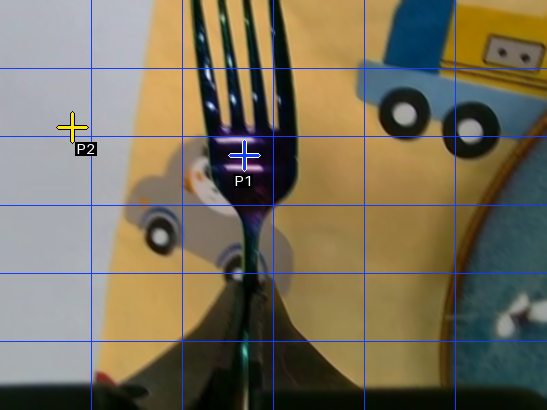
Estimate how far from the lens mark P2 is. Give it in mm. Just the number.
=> 259
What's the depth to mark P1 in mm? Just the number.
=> 132
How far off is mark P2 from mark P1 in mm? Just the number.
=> 158
